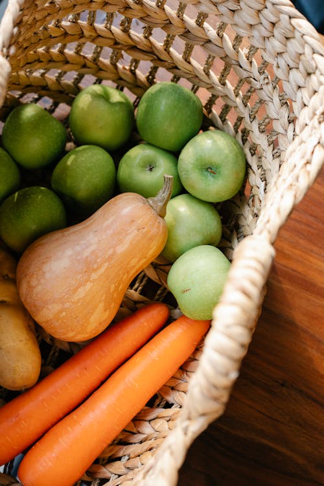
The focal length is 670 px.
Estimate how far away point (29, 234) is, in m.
0.699
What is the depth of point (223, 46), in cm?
69.2
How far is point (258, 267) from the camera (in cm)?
50.8
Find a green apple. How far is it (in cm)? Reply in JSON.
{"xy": [198, 280], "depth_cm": 66.5}
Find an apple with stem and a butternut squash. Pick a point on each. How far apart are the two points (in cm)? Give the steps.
Apple with stem: pixel (212, 166), depth ≈ 70.4 cm
Butternut squash: pixel (92, 265), depth ≈ 66.2 cm
Difference in the image plane ≈ 16.0 cm
Depth difference = 70.4 - 66.2 = 4.2 cm
Distance = sqrt(difference in the image plane^2 + depth difference^2) = sqrt(16.0^2 + 4.2^2) = 16.5 cm
